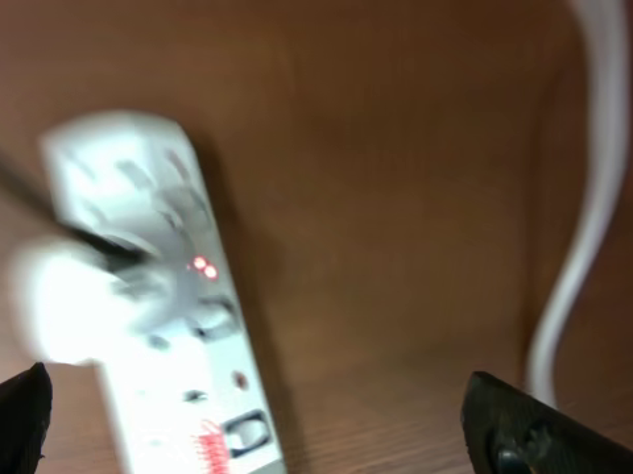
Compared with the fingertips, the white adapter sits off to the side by 4 centimeters to the left.
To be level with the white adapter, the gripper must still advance 7 centimeters.
